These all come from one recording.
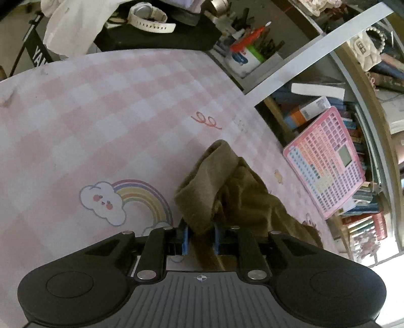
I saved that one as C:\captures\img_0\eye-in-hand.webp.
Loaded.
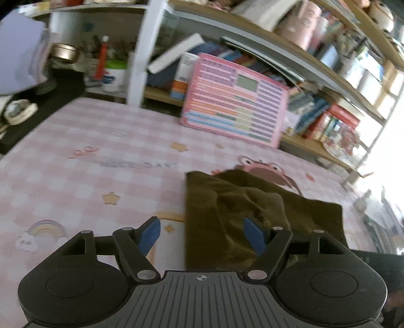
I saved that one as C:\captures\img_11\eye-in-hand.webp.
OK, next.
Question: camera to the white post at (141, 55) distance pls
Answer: 0.397 m

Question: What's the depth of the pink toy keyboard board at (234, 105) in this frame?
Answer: 0.493 m

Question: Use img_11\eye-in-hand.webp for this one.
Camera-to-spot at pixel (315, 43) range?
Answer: 0.383 m

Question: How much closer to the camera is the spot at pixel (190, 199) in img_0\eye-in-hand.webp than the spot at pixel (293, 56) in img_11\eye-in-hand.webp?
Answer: 0.355 m

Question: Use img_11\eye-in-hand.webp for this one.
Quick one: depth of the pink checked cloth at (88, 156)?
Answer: 0.293 m

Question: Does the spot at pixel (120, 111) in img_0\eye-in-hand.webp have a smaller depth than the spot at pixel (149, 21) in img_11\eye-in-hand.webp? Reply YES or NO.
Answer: YES

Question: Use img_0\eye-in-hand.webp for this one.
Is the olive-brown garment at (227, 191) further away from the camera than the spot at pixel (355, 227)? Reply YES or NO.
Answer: NO

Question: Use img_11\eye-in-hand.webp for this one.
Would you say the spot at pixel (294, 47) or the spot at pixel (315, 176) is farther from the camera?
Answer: The spot at pixel (315, 176)

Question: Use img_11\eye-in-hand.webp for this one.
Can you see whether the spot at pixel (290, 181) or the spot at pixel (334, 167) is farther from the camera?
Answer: The spot at pixel (334, 167)

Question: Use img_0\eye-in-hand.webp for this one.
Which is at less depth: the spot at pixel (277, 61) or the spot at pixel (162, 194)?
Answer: The spot at pixel (162, 194)

